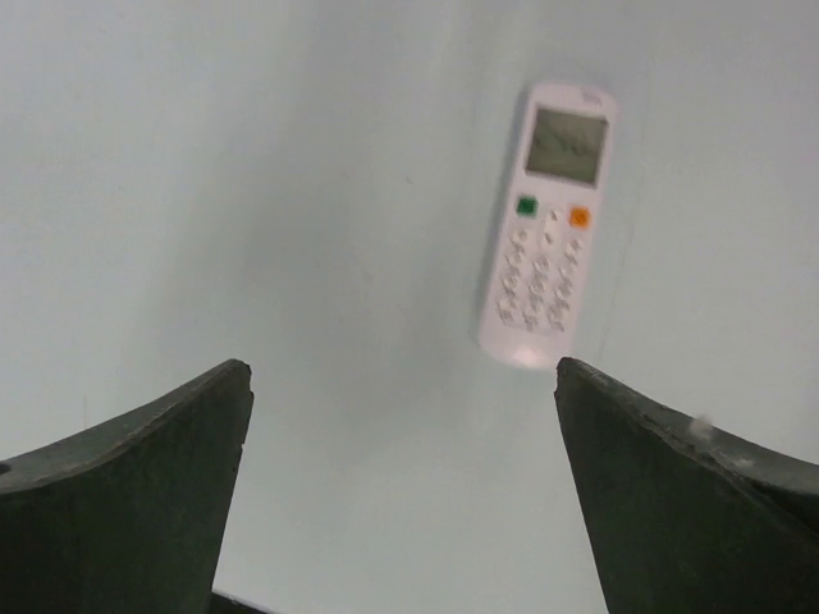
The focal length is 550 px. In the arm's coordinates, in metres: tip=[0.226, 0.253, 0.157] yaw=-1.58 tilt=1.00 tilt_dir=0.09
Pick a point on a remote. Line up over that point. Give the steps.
Remote: at (541, 252)
Going straight down, the gripper lands at: (445, 371)
Gap right in the image ≈ 0.051 m
Gap up in the image ≈ 0.062 m
Image right, in the arm's axes = (cos(yaw), sin(yaw)) = (cos(-1.58), sin(-1.58)) = (-0.009, -1.000)
Image up, in the arm's axes = (-sin(yaw), cos(yaw)) = (1.000, -0.009)
Move = gap right · image right + gap up · image up = 0.051 · (-0.009, -1.000) + 0.062 · (1.000, -0.009) = (0.062, -0.052) m
New position = tip + move = (0.226, 0.253) + (0.062, -0.052) = (0.288, 0.201) m
Length of the move = √(0.062² + (-0.052)²) = 0.081 m
Lined up before the move (within 0.02 m)? 0.081 ≥ 0.02, so no
